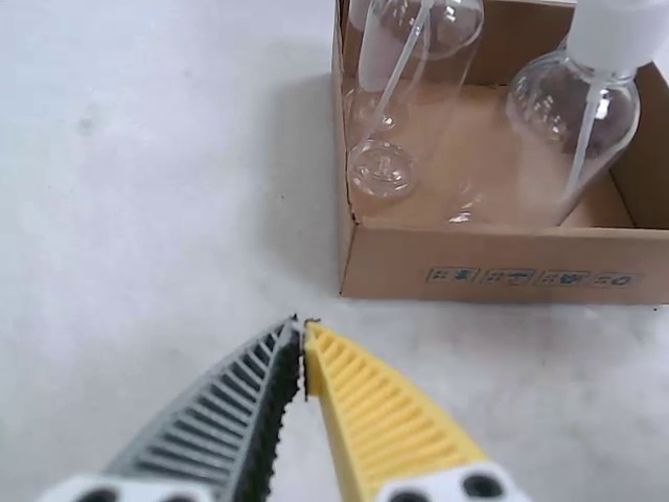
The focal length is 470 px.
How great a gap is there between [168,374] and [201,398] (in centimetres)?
12.7

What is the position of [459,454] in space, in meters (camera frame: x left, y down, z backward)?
(-0.023, 0.037, -0.087)

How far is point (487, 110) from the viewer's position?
340 millimetres

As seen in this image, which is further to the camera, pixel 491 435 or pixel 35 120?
pixel 35 120

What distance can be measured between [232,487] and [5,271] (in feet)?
0.729

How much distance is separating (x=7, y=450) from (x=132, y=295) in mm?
81

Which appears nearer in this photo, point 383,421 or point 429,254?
point 383,421

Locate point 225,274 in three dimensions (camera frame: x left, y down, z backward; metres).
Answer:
(0.057, 0.011, -0.245)

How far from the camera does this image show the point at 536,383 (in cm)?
22.5

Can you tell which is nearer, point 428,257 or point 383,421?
point 383,421

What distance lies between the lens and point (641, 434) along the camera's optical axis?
209 millimetres

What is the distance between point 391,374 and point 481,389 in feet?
0.424

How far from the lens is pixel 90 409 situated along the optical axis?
0.204 meters

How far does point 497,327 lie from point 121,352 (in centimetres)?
18.2

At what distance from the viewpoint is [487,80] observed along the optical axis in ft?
1.149

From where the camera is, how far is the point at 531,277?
0.745ft

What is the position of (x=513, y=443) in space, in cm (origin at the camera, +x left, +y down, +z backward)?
(-7.8, 8.4, -20.9)

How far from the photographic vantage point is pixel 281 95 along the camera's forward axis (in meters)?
0.326

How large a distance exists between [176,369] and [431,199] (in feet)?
0.580

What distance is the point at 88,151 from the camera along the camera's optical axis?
28.8 cm

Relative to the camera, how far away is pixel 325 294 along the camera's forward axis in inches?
9.58

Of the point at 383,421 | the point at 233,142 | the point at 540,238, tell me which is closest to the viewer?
the point at 383,421

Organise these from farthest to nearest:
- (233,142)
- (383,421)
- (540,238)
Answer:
(233,142), (540,238), (383,421)
